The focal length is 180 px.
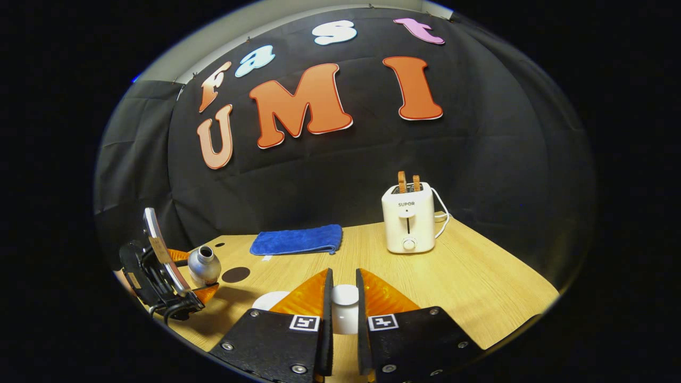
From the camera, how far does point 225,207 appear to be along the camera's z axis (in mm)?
715

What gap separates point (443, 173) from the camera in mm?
519

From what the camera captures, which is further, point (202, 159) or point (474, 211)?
point (202, 159)

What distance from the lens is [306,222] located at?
676 millimetres

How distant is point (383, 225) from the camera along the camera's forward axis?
600mm

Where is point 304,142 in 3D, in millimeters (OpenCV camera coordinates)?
(-134, -219, 573)

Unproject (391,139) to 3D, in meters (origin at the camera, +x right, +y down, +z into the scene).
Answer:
(0.165, -0.216, 0.522)

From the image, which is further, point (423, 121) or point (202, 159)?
point (202, 159)

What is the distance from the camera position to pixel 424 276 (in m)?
0.272

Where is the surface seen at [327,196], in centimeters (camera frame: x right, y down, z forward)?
(-5.1, 0.0, 62.7)

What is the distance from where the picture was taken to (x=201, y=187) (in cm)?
70.6

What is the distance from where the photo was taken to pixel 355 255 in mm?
433

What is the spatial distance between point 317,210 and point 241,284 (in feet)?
1.363

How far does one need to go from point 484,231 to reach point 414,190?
427mm

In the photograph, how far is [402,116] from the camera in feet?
1.575

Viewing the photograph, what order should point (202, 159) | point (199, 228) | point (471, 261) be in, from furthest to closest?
1. point (199, 228)
2. point (202, 159)
3. point (471, 261)

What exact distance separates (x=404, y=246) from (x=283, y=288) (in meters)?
0.297

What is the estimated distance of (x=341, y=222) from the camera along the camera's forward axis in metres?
0.653

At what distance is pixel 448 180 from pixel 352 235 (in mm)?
414

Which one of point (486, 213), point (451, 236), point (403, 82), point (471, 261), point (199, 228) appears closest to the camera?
point (471, 261)

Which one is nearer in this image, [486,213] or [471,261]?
[471,261]

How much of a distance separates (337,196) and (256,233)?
0.460 metres

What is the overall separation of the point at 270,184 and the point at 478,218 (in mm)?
852
